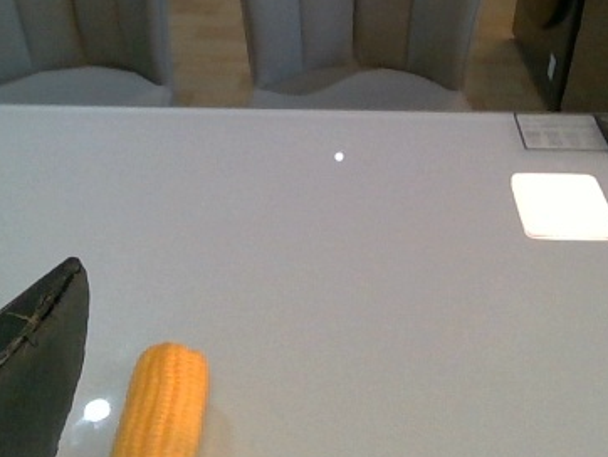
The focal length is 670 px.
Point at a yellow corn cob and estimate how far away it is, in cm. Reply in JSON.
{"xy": [153, 441], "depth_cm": 38.8}
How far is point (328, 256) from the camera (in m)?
0.61
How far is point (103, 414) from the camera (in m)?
0.46
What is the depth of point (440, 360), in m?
0.51
